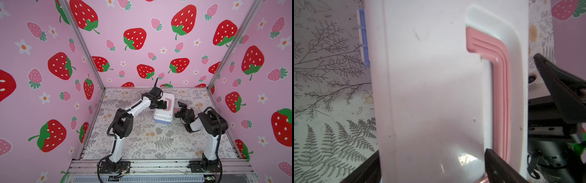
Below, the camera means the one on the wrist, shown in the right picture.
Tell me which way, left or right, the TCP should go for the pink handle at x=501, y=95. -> Right.
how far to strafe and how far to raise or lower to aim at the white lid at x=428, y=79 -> 0.4cm to the left / 6.6cm up.
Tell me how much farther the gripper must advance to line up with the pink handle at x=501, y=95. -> Roughly 2.3cm.
